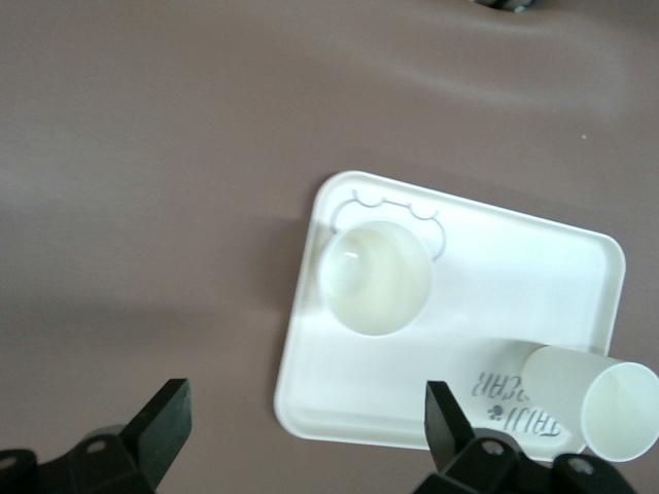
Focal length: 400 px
To tow the tray at (522,282) toward the nearer side edge of the picture, do you pull it left?
no
If the cup at (602,396) slid sideways at a constant speed, which way, left or right, would get it out of the photo sooner?
right
